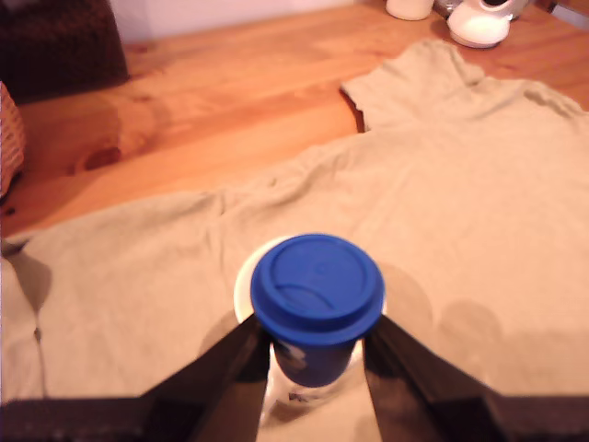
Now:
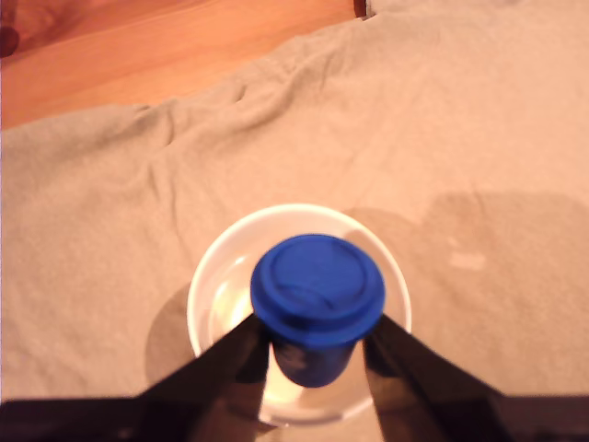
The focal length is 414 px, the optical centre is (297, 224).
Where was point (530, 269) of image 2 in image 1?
[505, 307]
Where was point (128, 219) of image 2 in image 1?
[189, 267]
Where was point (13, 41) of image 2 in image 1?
[116, 155]
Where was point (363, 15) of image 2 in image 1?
[363, 131]
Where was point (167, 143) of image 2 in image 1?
[219, 215]
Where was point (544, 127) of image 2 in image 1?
[510, 203]
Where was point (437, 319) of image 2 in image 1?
[427, 343]
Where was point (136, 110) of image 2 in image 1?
[199, 195]
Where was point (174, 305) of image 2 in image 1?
[219, 327]
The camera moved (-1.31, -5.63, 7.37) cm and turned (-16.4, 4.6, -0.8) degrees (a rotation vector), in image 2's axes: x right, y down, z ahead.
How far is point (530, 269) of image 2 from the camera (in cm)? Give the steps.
Match in image 1: (505, 307)
Lens distortion: small
Corrected for the turn = (505, 307) rotated by (16.4, -4.6, 0.8) degrees = (462, 189)
Parallax in y = 189 − 269 = -80 px
Pixels from centre = 189 − 224 = -35 px
Depth = (focal length × move down − pixels from centre × move ahead) ÷ parallax = (414 × (-5.63) − (-35) × 7.37) ÷ (-80) = (-2330.82 − (-257.95)) ÷ (-80) = -2072.87 ÷ (-80) = 25.9 cm
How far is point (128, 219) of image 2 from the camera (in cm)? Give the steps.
Match in image 1: (189, 267)
Lens distortion: small
Corrected for the turn = (189, 267) rotated by (16.4, -4.6, 0.8) degrees = (151, 145)
Parallax in y = 145 − 219 = -74 px
Pixels from centre = 145 − 224 = -79 px
Depth = (focal length × move down − pixels from centre × move ahead) ÷ parallax = (414 × (-5.63) − (-79) × 7.37) ÷ (-74) = (-2330.82 − (-582.23)) ÷ (-74) = -1748.59 ÷ (-74) = 23.6 cm
